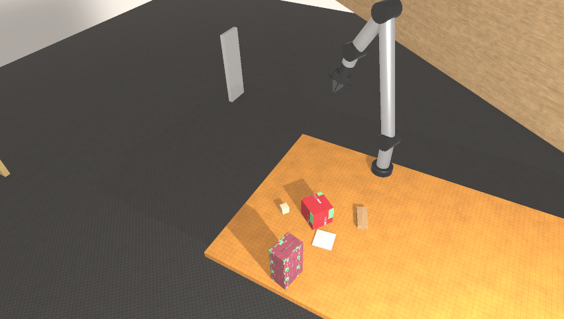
The 3D distance between the block located at (362, 217) and the box located at (316, 210) comes to 0.18 m.
From the viewpoint of this photo, the tile located at (324, 239) is 1.33 m away.
From the viewpoint of this photo, the box located at (316, 210) is 1.33 m away.
The depth of the point at (305, 204) is 1.35 m.
Comparing the point at (313, 154) and the point at (296, 277), the smaller distance from the camera belongs to the point at (296, 277).
